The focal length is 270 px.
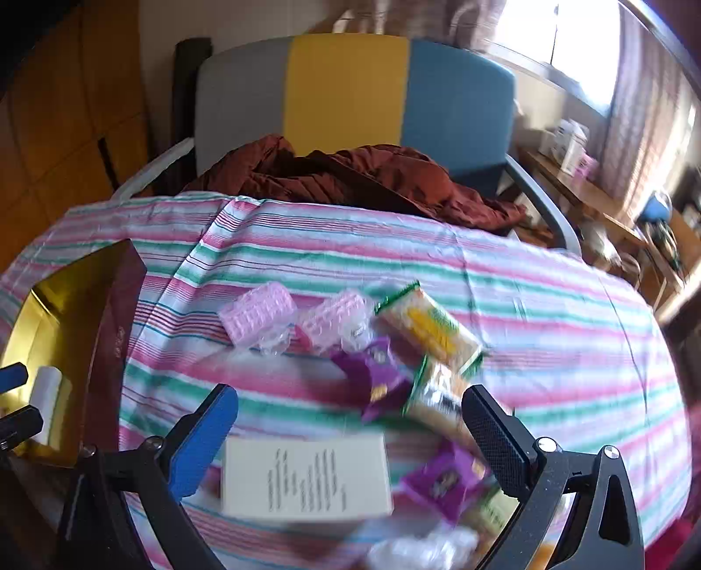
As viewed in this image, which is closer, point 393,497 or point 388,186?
point 393,497

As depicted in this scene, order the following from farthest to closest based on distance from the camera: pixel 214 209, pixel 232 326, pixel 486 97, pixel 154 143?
pixel 154 143 > pixel 486 97 > pixel 214 209 > pixel 232 326

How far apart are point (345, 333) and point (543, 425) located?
22.1 cm

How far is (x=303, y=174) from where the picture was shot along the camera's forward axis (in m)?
0.469

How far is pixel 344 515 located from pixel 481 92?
39.90 inches

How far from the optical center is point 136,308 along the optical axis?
248 millimetres

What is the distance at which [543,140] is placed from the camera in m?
0.807

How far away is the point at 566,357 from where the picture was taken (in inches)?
9.70

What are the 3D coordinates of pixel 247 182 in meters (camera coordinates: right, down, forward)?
(-0.206, -0.251, 0.478)

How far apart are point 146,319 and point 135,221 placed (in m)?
0.277

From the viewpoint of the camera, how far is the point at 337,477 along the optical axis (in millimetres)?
130

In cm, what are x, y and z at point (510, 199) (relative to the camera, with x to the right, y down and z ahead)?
(75.3, -49.9, 102.6)

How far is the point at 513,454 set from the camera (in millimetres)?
63

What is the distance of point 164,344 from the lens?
23.5 centimetres

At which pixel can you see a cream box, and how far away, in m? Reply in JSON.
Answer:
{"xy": [306, 473], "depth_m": 0.130}

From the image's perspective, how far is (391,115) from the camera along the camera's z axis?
26.56 inches

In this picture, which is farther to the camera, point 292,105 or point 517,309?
point 292,105

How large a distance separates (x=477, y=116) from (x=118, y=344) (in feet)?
3.310
